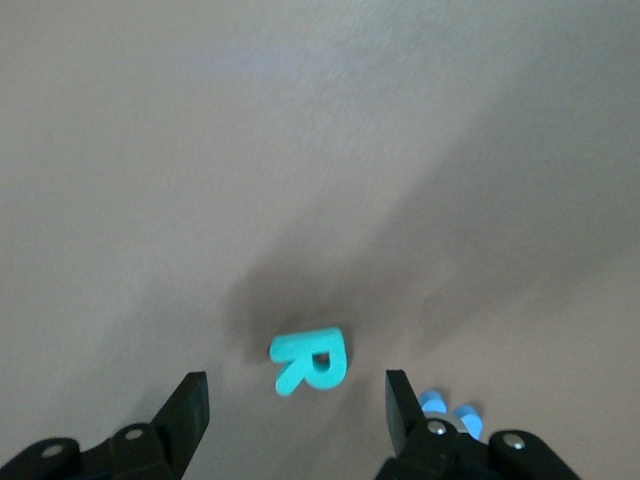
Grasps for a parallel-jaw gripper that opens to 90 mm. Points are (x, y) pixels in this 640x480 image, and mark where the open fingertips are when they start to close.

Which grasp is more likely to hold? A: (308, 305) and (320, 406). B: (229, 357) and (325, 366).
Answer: A

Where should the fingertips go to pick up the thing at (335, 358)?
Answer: [[302, 310], [318, 404]]

